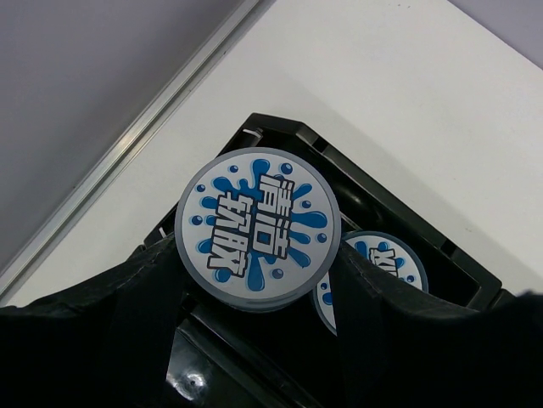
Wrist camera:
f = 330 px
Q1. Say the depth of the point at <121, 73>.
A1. It's about 264 mm away.

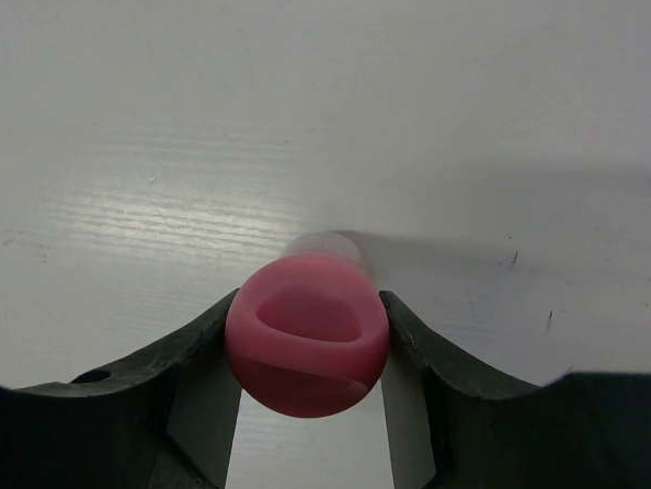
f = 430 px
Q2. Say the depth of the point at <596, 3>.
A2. It's about 215 mm away.

